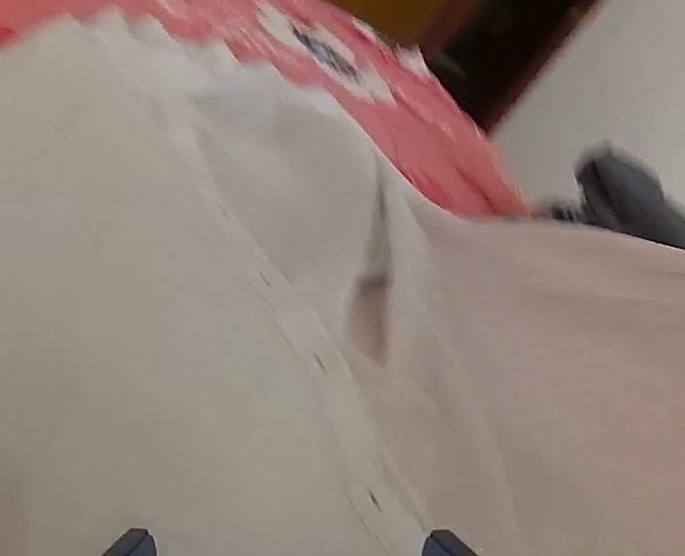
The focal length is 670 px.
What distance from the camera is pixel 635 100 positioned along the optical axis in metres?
1.832

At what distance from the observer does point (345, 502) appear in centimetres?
24.2

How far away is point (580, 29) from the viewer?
209.8cm

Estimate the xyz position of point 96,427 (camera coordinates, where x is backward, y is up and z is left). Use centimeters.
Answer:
(-20.0, -4.7, 7.9)

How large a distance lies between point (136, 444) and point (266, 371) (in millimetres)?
80

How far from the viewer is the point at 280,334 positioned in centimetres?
30.2

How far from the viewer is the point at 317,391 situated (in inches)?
11.22

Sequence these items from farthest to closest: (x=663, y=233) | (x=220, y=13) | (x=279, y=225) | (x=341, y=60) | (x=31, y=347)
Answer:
(x=341, y=60) → (x=220, y=13) → (x=663, y=233) → (x=279, y=225) → (x=31, y=347)

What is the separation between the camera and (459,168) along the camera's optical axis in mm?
849

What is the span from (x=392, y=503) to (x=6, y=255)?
181mm

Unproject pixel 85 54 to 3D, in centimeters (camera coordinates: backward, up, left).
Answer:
(-39.9, 15.2, 16.4)

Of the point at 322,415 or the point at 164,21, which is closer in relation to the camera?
the point at 322,415

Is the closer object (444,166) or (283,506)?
(283,506)

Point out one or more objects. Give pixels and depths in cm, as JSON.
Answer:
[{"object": "white button-front garment", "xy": [122, 331], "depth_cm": 24.3}]

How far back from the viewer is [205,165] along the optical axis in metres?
0.393

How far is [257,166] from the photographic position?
1.405 ft

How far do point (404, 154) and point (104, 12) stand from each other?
0.361 meters

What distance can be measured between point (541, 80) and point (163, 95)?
2014mm
